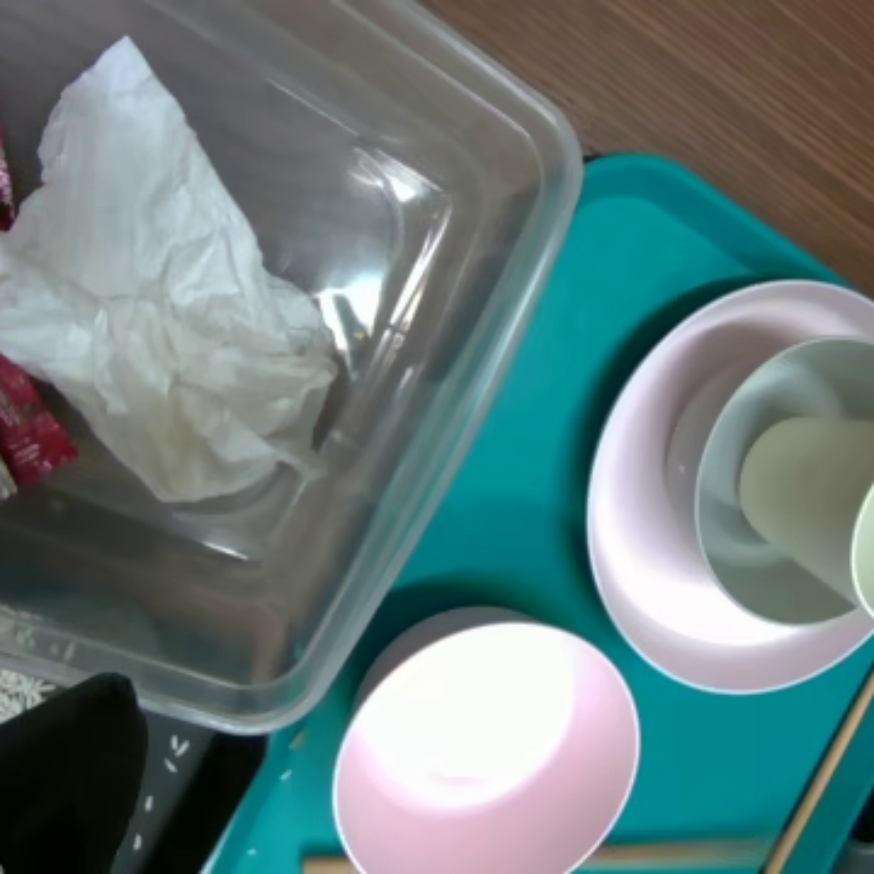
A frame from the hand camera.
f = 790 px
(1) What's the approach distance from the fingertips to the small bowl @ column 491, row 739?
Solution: ~17.5 centimeters
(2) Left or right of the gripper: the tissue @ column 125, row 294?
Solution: Left
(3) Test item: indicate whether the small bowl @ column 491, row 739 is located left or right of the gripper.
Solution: Left
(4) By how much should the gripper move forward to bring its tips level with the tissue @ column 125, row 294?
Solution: ~16.4 centimeters
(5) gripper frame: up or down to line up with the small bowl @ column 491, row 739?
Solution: Down
